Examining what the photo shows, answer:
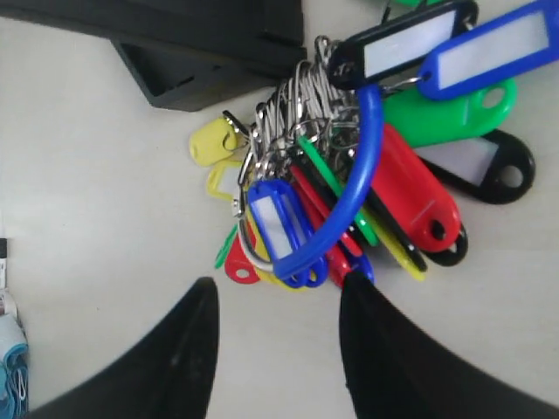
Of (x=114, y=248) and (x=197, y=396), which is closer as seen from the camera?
(x=197, y=396)

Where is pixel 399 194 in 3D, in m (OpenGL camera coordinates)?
(0.040, -0.001, -0.143)

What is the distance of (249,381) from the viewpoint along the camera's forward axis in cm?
22.6

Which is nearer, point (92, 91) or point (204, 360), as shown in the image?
point (204, 360)

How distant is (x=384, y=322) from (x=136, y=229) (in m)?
0.281

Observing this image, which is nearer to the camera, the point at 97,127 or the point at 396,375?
the point at 396,375

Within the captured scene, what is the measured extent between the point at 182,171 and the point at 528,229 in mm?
210

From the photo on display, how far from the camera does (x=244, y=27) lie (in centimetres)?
17.1

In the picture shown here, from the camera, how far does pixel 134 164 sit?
1.126ft

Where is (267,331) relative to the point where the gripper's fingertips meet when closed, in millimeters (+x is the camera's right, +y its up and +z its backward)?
(-5, -38, -95)

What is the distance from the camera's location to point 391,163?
145 mm

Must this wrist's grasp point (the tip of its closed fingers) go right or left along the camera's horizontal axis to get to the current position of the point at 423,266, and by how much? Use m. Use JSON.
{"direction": "right", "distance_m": 0.047}

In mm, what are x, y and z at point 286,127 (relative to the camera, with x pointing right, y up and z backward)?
(3, 29, -194)

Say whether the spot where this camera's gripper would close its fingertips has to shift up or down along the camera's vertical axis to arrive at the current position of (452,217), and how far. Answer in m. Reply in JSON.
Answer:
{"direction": "up", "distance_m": 0.024}

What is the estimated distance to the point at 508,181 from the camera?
130 millimetres

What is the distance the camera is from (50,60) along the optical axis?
53.7cm

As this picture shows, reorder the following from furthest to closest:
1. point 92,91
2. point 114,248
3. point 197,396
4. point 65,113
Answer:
point 65,113 > point 92,91 > point 114,248 > point 197,396

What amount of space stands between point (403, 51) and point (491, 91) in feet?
0.094

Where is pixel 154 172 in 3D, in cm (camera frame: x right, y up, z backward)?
(-9.1, 1.4, -31.6)

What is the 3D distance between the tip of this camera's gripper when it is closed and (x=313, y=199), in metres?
0.050

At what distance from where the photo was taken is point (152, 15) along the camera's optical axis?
13.9 centimetres

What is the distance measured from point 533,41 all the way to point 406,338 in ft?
0.288

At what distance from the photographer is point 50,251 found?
535 millimetres

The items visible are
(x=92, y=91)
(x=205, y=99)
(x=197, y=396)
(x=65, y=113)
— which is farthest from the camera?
(x=65, y=113)

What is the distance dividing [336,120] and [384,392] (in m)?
0.111

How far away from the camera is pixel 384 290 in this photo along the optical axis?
164 mm

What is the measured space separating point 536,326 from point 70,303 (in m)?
0.465
